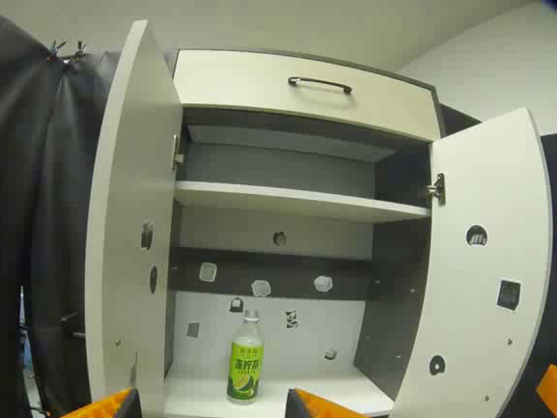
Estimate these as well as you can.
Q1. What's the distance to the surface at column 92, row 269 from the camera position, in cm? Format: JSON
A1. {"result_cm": 18.3}

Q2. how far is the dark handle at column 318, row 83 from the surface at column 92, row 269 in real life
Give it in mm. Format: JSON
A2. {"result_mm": 516}

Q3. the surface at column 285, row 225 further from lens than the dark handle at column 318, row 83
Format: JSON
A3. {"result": true}

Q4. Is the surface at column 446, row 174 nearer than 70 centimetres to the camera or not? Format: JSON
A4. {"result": true}

